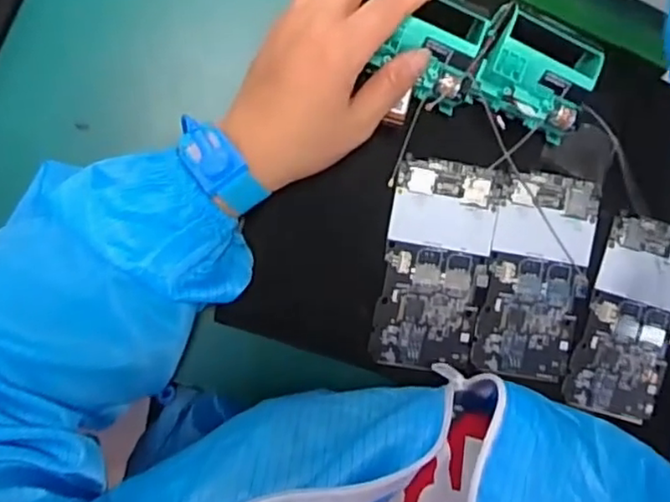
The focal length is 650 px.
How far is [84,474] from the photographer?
1.084 feet

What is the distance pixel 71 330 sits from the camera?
336 millimetres

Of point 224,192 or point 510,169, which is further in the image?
point 510,169

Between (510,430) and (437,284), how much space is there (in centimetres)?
12.6

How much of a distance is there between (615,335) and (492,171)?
0.14m

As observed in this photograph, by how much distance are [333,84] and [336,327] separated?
0.15 metres

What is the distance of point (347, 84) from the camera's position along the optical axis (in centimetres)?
34.5

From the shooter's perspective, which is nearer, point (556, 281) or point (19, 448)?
point (19, 448)

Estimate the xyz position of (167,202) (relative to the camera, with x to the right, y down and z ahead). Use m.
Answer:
(-0.087, -0.025, 0.338)

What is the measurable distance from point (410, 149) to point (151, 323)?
185 millimetres

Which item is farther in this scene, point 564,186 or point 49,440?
point 564,186

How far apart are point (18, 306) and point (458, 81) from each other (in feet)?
0.88

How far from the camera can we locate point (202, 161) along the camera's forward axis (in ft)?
1.11

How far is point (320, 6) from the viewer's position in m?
0.35

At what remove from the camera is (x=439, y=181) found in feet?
1.33

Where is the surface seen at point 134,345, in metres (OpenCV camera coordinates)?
(-0.110, 0.052, 0.356)

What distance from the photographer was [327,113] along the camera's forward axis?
347 mm

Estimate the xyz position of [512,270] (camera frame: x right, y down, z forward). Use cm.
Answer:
(11.4, 1.3, 41.6)

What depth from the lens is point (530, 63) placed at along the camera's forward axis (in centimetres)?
37.5

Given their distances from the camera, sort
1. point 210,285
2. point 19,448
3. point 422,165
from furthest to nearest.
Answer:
point 422,165, point 210,285, point 19,448

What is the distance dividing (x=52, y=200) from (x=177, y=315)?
9.0 centimetres

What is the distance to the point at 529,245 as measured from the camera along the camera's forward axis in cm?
41.8

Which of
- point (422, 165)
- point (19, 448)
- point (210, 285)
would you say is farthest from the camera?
point (422, 165)
